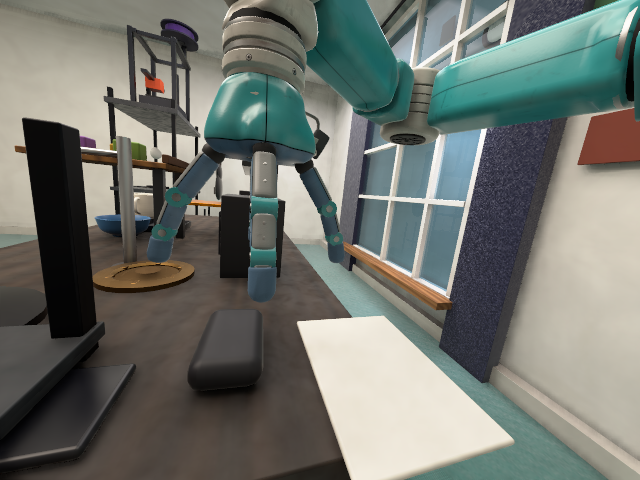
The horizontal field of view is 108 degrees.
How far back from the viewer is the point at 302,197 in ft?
13.540

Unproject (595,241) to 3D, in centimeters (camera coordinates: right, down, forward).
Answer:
(113.6, 0.6, 95.7)

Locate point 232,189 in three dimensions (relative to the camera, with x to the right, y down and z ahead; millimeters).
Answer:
(-1423, -821, 3774)

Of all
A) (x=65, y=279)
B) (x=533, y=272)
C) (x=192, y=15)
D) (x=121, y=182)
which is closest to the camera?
(x=65, y=279)

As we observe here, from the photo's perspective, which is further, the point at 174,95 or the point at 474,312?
the point at 174,95

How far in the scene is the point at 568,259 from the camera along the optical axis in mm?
1035

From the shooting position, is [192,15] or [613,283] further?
[192,15]

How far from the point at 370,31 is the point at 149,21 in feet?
13.063

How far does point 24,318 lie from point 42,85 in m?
4.597

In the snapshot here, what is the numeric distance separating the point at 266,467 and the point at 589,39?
0.422 m

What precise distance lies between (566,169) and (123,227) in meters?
1.633

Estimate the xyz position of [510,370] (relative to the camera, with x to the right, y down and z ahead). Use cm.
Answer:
(101.9, 69.8, 124.1)

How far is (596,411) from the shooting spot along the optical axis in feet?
3.070

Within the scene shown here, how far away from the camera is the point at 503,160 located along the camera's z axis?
1202 mm

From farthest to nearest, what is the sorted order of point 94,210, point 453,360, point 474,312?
point 94,210 → point 453,360 → point 474,312

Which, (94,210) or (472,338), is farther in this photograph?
(94,210)

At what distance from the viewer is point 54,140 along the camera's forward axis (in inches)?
6.74

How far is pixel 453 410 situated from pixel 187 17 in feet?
12.739

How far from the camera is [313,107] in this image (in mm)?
3863

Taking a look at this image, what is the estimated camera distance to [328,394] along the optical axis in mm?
193

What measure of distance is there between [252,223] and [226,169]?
399.7 cm

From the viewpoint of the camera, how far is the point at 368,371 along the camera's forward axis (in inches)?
8.82

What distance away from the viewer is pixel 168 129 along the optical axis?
2.672 meters
